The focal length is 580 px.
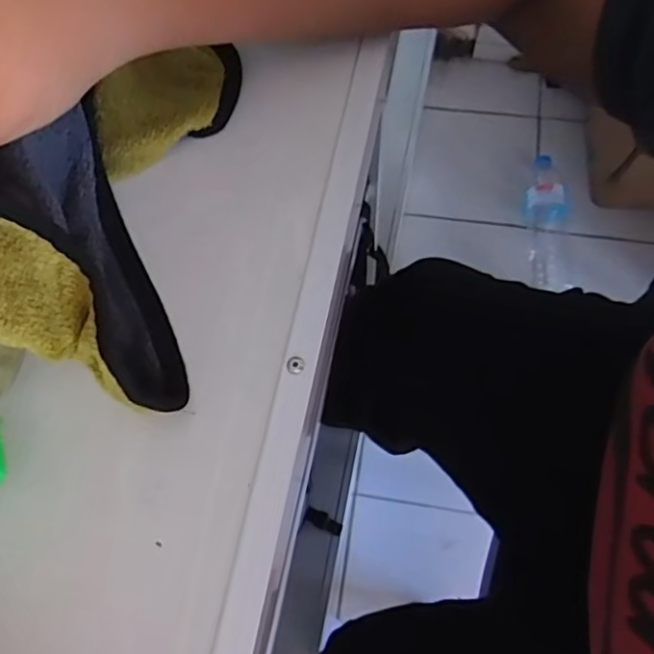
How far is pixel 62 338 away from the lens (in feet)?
0.66

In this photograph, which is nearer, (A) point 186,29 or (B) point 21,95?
(B) point 21,95

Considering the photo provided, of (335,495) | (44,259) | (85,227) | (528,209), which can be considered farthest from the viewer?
(528,209)

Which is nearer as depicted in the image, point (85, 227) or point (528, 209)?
point (85, 227)

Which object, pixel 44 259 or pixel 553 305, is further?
pixel 553 305

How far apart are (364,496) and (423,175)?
2.121ft

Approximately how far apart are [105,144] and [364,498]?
87.3 centimetres

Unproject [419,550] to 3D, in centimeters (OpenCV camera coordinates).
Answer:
(15.4, 37.1, 96.7)

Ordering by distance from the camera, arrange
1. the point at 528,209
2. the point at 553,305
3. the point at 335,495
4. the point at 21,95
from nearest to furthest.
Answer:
the point at 21,95, the point at 553,305, the point at 335,495, the point at 528,209

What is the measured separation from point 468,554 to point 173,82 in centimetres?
90.4

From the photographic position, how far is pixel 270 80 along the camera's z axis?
270 mm

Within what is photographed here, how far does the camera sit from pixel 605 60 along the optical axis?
0.809 feet

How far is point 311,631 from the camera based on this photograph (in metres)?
0.84

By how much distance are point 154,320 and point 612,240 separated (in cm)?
109.3

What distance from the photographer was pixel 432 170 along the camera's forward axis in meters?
1.20

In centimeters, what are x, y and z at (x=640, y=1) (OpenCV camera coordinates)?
(12.2, -12.7, 22.6)

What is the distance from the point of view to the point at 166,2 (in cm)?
19.0

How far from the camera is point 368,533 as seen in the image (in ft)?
3.23

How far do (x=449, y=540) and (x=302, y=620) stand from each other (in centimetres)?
28.6

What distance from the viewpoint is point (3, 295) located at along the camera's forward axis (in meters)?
0.18

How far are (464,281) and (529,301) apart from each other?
0.07 meters

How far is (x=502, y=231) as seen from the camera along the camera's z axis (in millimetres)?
1155

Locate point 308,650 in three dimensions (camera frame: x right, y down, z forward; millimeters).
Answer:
(-27, 460, 827)
